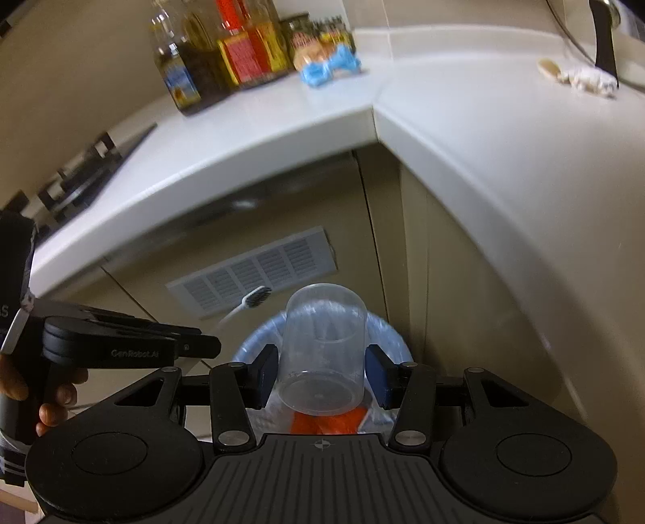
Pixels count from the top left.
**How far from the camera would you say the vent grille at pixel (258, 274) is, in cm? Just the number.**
40.5

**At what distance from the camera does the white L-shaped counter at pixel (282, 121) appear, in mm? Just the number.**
282

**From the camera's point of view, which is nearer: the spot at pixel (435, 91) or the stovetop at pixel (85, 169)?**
spot at pixel (435, 91)

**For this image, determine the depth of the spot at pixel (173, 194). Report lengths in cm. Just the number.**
27.3

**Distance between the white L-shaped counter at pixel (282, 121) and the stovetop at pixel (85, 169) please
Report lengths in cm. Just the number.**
48.2

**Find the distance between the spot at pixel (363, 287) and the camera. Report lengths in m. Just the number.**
0.468

